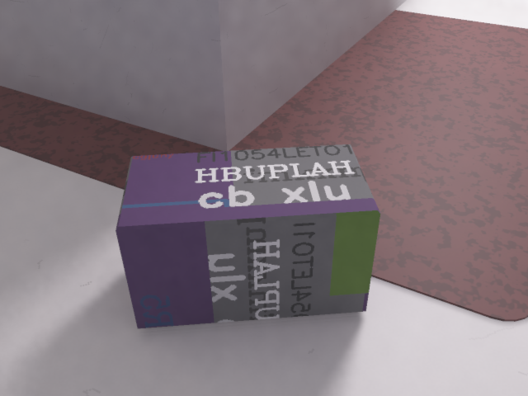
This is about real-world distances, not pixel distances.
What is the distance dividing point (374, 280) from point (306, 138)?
109mm

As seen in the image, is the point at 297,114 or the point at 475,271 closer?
the point at 475,271

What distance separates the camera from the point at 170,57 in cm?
26.4

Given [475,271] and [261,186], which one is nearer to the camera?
[261,186]

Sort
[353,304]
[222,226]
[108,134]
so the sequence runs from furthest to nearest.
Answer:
1. [108,134]
2. [353,304]
3. [222,226]

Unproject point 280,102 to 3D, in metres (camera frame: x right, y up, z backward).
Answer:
(0.010, 0.056, -0.317)

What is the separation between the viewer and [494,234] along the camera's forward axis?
223mm

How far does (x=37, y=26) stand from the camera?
30.1 centimetres

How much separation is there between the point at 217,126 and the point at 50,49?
11.4 cm

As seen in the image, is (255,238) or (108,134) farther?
(108,134)

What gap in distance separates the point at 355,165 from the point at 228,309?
2.58 inches

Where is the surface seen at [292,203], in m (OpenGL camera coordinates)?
(0.009, -0.002, -0.167)

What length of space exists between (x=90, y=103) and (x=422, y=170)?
0.190 m

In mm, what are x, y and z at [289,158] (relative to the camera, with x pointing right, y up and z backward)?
(9, 14, -188)

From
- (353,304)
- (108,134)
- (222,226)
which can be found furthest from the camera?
(108,134)

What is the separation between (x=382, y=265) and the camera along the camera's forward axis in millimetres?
209

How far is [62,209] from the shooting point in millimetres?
241

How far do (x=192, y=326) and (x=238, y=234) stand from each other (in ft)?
0.145

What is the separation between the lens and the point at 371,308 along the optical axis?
19.2 cm

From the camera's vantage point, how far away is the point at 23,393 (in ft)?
0.543

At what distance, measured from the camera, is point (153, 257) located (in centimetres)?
16.5

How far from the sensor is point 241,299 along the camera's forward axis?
7.06 inches

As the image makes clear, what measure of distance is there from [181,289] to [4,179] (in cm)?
13.8
